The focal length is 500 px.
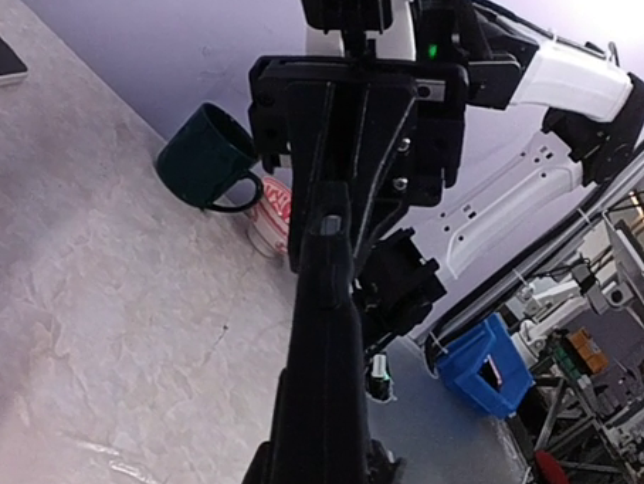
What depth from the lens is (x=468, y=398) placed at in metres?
0.801

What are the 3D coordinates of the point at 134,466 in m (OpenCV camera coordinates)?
(-0.105, 0.128, 0.252)

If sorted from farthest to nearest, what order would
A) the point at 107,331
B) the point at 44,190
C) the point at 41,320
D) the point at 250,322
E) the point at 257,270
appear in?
the point at 257,270, the point at 250,322, the point at 44,190, the point at 107,331, the point at 41,320

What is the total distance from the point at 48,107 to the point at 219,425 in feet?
1.089

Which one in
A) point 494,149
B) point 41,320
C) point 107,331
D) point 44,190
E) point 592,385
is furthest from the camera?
point 592,385

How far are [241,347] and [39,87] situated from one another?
12.68 inches

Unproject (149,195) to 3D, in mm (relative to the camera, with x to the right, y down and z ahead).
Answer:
(-172, -46, 480)

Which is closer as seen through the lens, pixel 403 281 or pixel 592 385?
pixel 403 281

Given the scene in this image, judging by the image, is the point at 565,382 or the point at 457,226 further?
the point at 565,382

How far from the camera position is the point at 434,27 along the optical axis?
273 mm

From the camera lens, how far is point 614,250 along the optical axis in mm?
757

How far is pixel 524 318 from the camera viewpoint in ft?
4.391

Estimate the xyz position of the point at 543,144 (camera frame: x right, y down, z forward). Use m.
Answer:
(0.247, -0.106, 0.513)

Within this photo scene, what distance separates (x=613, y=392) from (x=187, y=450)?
12.918ft

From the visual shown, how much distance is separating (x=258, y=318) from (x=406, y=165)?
303 mm

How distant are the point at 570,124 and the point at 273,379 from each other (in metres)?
0.404

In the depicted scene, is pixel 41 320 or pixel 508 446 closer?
pixel 41 320

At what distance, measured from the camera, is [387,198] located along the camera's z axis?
221 millimetres

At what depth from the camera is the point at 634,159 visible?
707mm

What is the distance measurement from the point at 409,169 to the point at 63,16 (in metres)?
0.607

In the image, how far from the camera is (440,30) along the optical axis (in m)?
0.274

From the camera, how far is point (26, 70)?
402mm

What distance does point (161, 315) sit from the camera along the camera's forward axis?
14.49 inches
